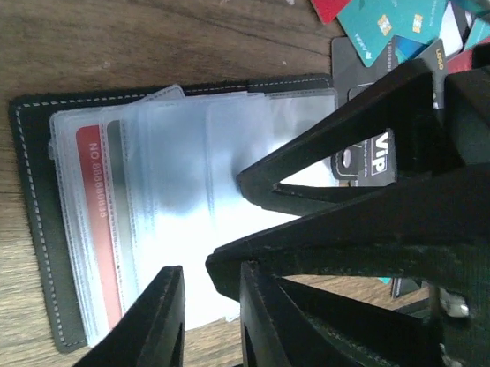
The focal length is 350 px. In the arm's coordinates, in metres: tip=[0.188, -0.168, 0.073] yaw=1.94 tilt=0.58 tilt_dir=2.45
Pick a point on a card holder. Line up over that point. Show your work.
Card holder: pixel (32, 111)
Going straight down, the gripper lands at: (156, 233)
Offset right in the image ≈ -0.039 m
Offset up in the image ≈ 0.047 m
Image right, in the arm's axes = (cos(yaw), sin(yaw)) = (cos(1.94), sin(1.94)) = (-0.361, 0.933)
Image up, in the arm's axes = (-sin(yaw), cos(yaw)) = (-0.933, -0.361)
Move = offset right · image right + offset up · image up = -0.039 · (-0.361, 0.933) + 0.047 · (-0.933, -0.361) = (-0.030, -0.053) m
New position = tip + move = (0.188, -0.168) + (-0.030, -0.053) = (0.158, -0.221) m
Distance to move = √((-0.030)² + (-0.053)²) = 0.061 m
Lined up to begin with (within 0.02 m)? 0.061 ≥ 0.02, so no
